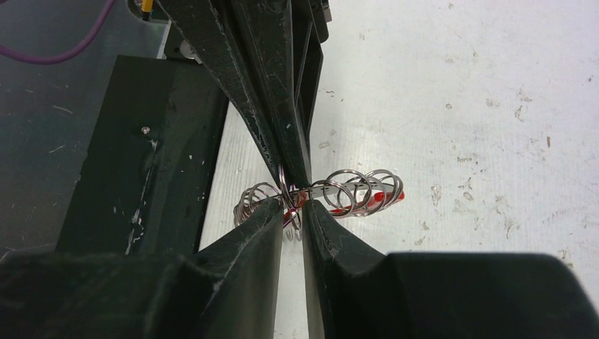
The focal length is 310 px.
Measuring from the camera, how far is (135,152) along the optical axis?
31.9 centimetres

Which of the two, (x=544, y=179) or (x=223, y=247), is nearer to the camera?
(x=223, y=247)

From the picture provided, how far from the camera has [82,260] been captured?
0.113 ft

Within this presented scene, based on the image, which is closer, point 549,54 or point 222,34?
point 222,34

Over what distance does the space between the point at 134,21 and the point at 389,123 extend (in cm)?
32.4

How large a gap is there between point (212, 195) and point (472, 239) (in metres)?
0.26

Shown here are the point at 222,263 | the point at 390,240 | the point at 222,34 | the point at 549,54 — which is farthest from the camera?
the point at 549,54

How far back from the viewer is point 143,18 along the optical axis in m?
0.36

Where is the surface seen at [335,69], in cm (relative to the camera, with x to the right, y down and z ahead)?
(4.3, -11.3, 34.8)

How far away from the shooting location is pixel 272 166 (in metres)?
0.14

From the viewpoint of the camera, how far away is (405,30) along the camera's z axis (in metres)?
0.36

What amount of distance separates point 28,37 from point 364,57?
1.301 feet

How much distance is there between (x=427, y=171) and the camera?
0.32 metres

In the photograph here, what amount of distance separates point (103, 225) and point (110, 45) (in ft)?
0.69

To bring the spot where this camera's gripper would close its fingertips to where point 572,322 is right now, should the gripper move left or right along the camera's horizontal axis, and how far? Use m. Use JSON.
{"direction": "right", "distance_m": 0.030}

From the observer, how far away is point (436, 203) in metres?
0.31

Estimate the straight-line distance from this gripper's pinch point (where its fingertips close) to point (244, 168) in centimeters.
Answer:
17.6

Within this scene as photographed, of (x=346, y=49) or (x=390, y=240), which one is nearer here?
(x=390, y=240)

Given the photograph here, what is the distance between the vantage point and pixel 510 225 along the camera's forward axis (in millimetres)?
300

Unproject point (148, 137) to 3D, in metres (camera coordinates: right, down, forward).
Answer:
(-0.158, -0.033, 0.324)

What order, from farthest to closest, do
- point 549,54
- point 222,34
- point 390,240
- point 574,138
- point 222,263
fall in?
point 549,54 > point 574,138 > point 390,240 > point 222,34 > point 222,263

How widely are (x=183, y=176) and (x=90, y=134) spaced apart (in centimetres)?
11.5

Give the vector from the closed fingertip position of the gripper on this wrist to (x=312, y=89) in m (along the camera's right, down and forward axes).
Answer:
(0.011, -0.060, 0.011)

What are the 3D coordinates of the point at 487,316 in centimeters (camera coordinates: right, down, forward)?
(1.9, 1.5, 3.0)

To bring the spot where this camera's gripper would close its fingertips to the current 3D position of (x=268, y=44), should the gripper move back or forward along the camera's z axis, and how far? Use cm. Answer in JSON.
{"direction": "back", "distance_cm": 3.5}

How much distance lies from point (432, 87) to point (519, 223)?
0.545 feet

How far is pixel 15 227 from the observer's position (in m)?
0.30
